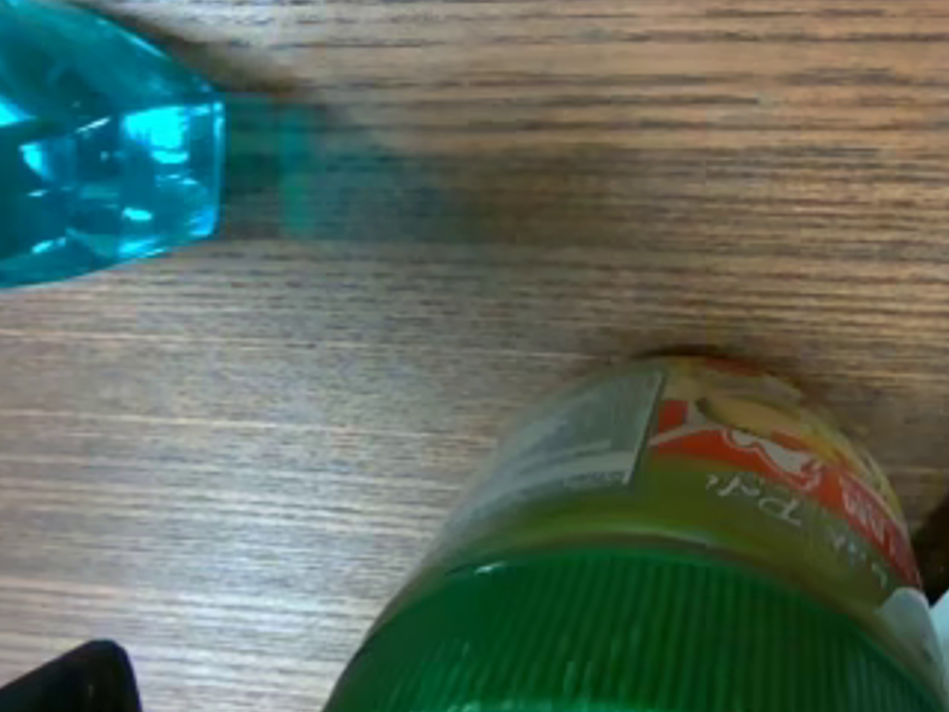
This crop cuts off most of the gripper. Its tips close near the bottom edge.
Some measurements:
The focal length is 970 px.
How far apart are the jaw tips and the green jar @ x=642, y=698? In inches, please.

The gap from the gripper tips to the green jar @ x=642, y=698 is around 1.1 inches.

